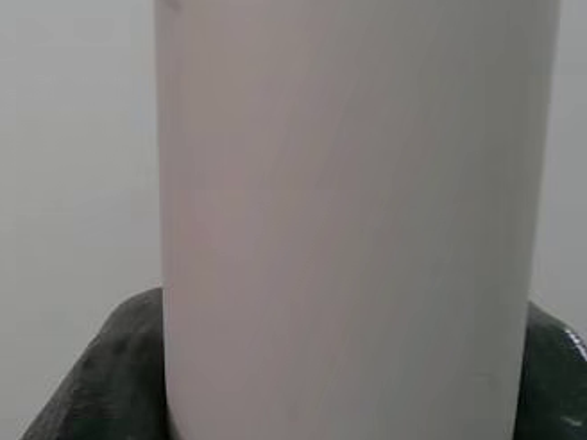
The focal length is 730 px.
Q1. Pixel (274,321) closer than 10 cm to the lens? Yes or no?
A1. Yes

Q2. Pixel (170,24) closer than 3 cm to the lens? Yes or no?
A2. No

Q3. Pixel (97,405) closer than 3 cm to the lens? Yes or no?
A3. No

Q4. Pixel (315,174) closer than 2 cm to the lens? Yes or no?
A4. No

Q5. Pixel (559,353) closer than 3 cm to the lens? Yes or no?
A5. No

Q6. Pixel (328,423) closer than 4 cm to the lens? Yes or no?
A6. No

